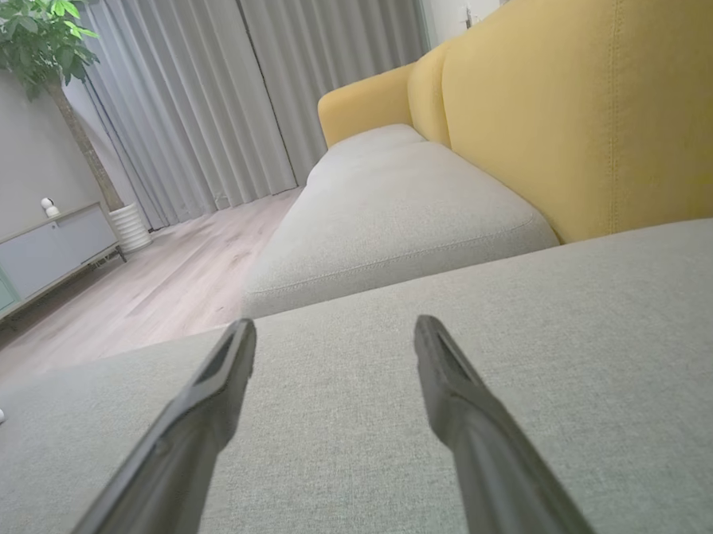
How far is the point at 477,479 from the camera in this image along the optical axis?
6.7 cm

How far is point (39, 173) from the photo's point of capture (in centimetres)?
284.2

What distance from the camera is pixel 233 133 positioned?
3.761 m

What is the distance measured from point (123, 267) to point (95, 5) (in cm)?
240.4

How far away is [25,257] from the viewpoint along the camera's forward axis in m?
2.145

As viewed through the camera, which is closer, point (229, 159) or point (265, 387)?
point (265, 387)

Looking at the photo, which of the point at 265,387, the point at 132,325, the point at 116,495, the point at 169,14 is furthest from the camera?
the point at 169,14

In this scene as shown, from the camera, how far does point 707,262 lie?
344mm

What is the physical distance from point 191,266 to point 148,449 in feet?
8.087

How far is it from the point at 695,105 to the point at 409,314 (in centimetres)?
43.3

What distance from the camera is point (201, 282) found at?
6.424ft

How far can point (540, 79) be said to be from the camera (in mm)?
651

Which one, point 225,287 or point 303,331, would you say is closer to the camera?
point 303,331

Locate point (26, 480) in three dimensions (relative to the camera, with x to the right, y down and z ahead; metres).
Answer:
(-0.279, 0.180, 0.292)

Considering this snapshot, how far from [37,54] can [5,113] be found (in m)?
0.491

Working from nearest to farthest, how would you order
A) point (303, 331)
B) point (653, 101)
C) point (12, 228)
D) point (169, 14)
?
point (303, 331)
point (653, 101)
point (12, 228)
point (169, 14)

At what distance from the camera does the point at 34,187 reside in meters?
2.767

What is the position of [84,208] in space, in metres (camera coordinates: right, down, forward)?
(-1.976, -0.427, 2.728)

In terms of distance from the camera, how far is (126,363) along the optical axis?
0.460 meters

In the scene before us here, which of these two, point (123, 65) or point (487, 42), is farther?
point (123, 65)

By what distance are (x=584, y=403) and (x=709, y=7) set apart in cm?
49.5

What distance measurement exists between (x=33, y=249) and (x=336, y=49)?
9.248 ft

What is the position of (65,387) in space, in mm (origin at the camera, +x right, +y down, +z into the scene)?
(-358, 148, 444)
